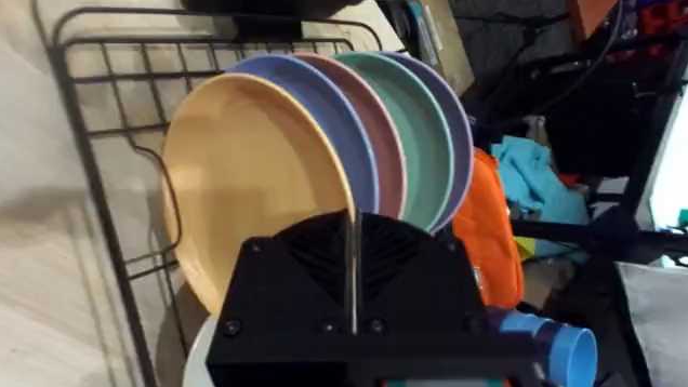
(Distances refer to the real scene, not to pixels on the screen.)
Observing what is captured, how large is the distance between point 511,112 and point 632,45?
640 millimetres

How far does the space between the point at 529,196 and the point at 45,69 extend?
190.1 cm

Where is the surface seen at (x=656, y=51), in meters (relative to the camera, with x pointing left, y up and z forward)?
(-1.549, 0.707, 1.933)

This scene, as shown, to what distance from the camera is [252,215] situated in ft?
0.78

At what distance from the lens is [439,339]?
110 mm

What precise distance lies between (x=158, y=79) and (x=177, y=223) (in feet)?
0.45

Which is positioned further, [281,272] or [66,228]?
[66,228]

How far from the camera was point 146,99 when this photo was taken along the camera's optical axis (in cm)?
32.0

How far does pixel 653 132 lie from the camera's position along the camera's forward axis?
140.5 cm

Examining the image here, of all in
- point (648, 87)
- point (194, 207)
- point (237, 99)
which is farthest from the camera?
point (648, 87)

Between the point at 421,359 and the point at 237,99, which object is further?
the point at 237,99

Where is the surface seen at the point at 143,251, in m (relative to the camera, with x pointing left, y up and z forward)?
(0.162, -0.047, 0.323)

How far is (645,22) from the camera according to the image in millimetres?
2950

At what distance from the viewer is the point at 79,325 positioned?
29.8 centimetres

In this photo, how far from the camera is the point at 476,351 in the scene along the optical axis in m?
0.10

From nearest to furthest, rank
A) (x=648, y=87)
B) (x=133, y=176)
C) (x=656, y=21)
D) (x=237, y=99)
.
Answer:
(x=237, y=99) < (x=133, y=176) < (x=648, y=87) < (x=656, y=21)

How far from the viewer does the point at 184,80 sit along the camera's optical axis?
1.110ft

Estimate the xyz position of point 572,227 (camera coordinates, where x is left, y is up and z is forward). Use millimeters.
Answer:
(-739, -110, 1271)

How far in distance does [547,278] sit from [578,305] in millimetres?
203

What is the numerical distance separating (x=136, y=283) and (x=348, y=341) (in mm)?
270

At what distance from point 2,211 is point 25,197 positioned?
0.01 meters

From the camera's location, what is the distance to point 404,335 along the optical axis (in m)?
0.11
